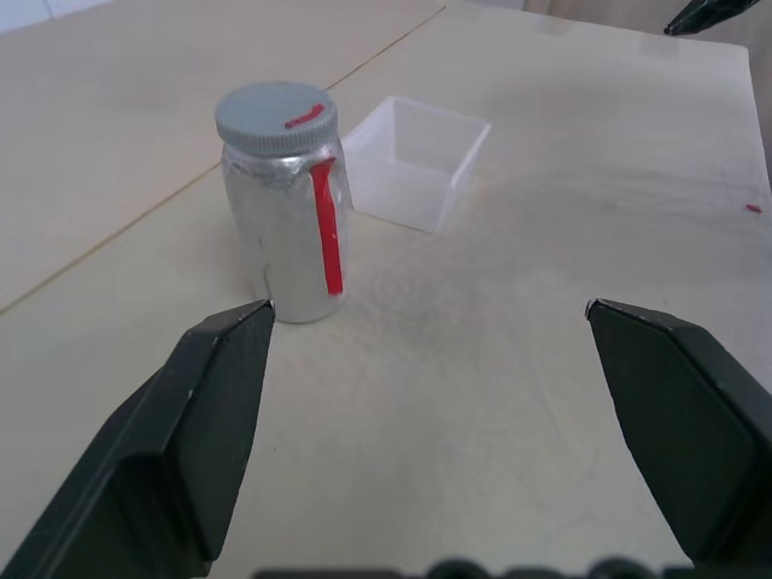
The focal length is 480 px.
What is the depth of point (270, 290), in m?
0.23
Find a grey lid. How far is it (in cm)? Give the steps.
Position in the image: (256, 115)
Edge pixels: (216, 118), (337, 118)
Span in the image = 337 − 216 = 121 px
Real span ≈ 4.7 cm
Distance = focal length × real span ÷ span in the image = 480 × 4.7 ÷ 121 = 18.6 cm
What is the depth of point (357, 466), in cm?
19.4
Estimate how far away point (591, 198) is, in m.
0.34
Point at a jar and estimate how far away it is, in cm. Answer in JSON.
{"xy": [278, 127], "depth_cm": 18.3}
